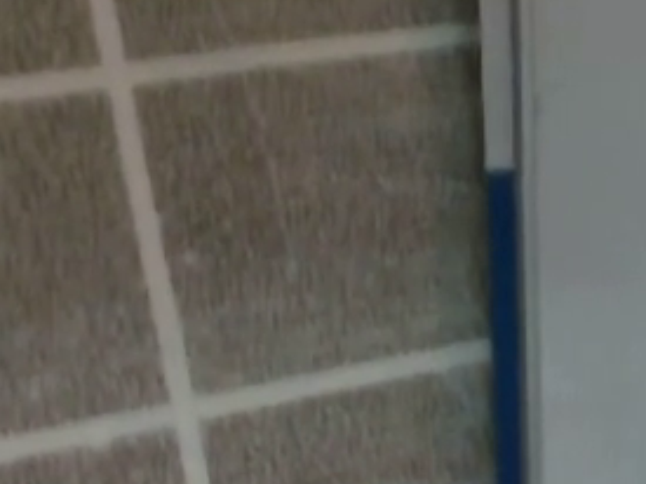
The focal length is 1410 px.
depth reading for the point at 609,301 - 20 centimetres.
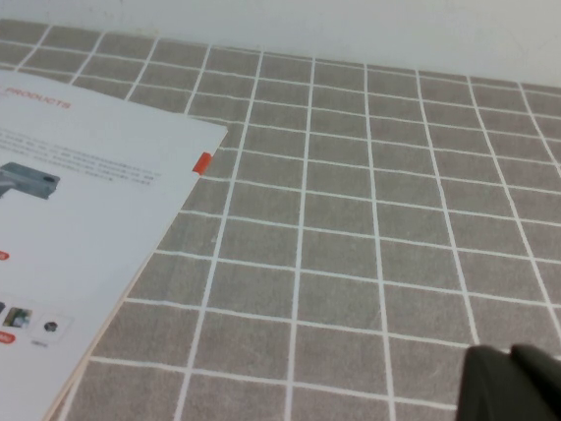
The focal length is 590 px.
depth reading for the point at 11,211 - 34 centimetres.
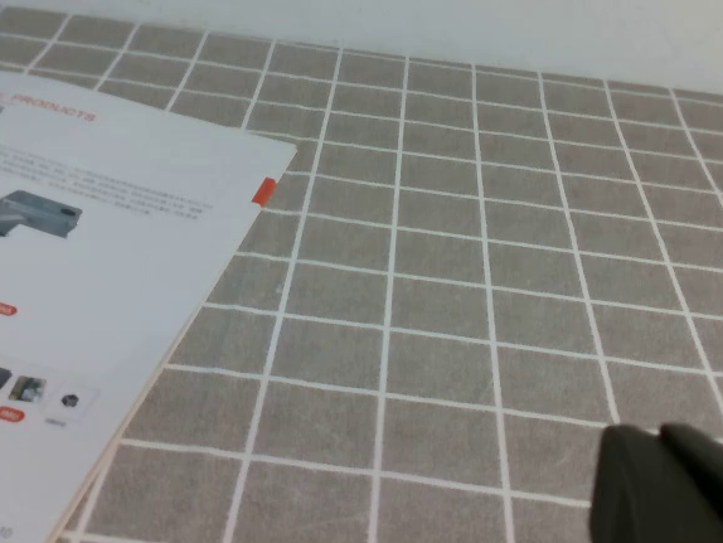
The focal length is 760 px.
depth reading for the point at 386,378 - 31 centimetres.
